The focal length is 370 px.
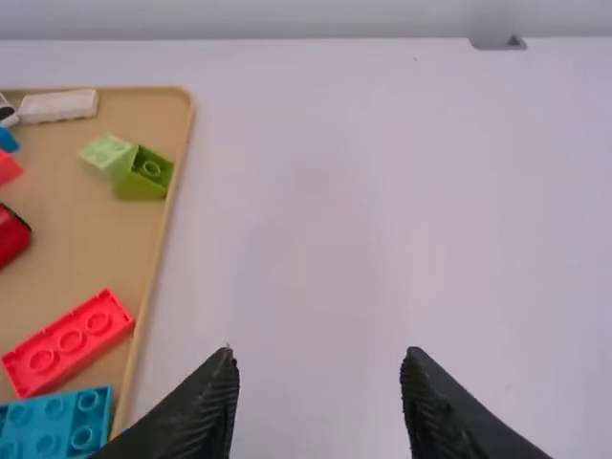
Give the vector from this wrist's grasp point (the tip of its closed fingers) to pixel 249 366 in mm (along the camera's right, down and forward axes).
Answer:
(-39, 44, 124)

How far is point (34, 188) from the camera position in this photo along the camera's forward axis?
298mm

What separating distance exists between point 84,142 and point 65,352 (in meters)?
0.207

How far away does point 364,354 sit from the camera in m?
0.224

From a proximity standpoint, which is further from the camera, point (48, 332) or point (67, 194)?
point (67, 194)

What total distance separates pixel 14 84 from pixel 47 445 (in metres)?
0.386

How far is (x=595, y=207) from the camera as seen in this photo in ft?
0.977

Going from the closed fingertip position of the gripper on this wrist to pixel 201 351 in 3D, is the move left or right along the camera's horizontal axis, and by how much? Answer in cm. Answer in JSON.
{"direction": "left", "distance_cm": 6.8}

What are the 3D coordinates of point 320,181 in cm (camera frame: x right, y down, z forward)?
(0.5, -4.3, 31.1)

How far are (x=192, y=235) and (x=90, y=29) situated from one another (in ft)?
1.247

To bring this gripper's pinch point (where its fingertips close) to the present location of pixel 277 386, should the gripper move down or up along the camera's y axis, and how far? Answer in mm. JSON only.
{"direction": "down", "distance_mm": 53}

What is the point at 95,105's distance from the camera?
1.171ft

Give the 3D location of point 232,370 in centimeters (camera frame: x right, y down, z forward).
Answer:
(-1.9, 3.3, 8.9)

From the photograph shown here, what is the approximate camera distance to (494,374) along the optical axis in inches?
8.58

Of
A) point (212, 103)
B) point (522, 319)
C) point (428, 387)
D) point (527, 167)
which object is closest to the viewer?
point (428, 387)

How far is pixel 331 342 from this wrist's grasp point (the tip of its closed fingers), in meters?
0.138

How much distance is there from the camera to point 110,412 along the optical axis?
0.193 metres

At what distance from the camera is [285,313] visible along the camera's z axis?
0.239 metres

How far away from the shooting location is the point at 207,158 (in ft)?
1.070

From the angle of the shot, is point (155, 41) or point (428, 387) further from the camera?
point (155, 41)

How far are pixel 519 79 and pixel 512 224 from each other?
219 mm

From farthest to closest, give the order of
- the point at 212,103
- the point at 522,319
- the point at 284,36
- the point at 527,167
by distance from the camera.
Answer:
the point at 284,36, the point at 212,103, the point at 527,167, the point at 522,319

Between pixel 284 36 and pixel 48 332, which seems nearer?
pixel 48 332

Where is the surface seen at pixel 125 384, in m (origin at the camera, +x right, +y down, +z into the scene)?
(-0.103, 0.083, 0.202)

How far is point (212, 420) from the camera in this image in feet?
0.242

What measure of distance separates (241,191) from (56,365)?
0.549 ft

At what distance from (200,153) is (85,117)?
127 mm
